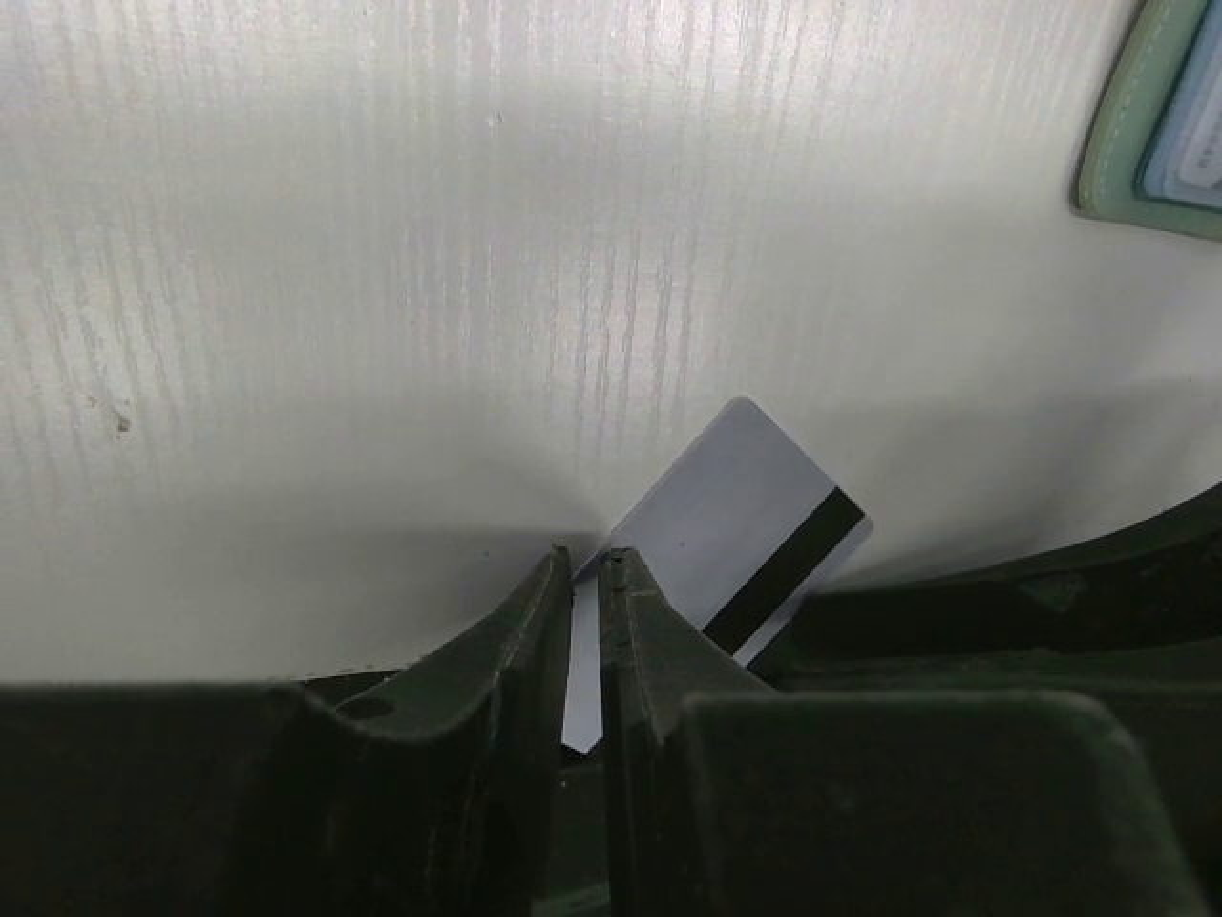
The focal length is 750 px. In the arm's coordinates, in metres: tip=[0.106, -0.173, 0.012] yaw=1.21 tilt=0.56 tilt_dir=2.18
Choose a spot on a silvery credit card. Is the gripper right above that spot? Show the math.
Silvery credit card: at (745, 526)
Spot straight below the gripper: (579, 555)
Offset right in the image ≈ 0.037 m
Offset up in the image ≈ 0.000 m
Image right, in the arm's axes = (cos(yaw), sin(yaw)) = (cos(1.21), sin(1.21)) = (0.353, 0.936)
Image up, in the arm's axes = (-sin(yaw), cos(yaw)) = (-0.936, 0.353)
Move = offset right × image right + offset up × image up = 0.037 × (0.353, 0.936) + 0.000 × (-0.936, 0.353) = (0.013, 0.035) m
New position = tip + move = (0.106, -0.173) + (0.013, 0.035) = (0.119, -0.138) m
Length of the move = √(0.013² + 0.035²) = 0.037 m
Lined up (within 0.02 m)? 0.037 ≥ 0.02, so no
